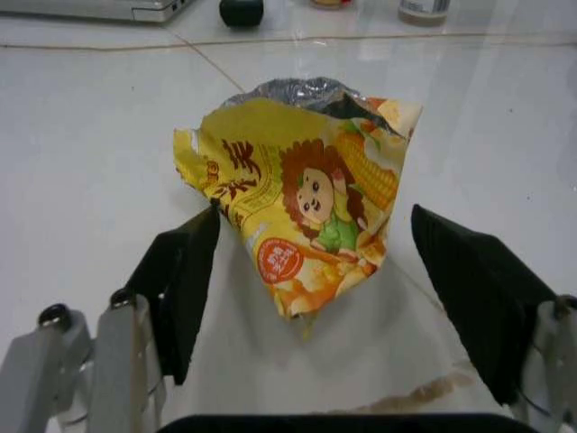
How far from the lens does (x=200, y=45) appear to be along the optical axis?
0.928 ft

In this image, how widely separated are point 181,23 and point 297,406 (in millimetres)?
327

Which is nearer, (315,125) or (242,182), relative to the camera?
(315,125)

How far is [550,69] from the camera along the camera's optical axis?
25.8cm

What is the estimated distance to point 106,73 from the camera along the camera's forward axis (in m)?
0.246

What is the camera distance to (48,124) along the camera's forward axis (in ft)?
0.653

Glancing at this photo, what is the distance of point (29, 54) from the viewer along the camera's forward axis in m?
0.269

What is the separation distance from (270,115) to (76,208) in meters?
0.114

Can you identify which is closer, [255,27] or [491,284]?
[491,284]

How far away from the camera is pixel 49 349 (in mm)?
67

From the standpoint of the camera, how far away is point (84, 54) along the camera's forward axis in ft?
0.886

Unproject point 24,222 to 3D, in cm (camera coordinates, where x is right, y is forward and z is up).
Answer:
(-13.2, 14.6, -0.1)

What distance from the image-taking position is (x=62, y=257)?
0.133 m

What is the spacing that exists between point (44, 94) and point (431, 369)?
291 mm

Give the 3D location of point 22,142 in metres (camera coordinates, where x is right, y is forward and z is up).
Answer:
(-0.170, 0.187, 0.037)

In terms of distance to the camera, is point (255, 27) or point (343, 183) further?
point (255, 27)

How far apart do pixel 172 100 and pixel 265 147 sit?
5.12 inches

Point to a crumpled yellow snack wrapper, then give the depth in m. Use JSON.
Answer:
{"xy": [301, 199], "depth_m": 0.122}
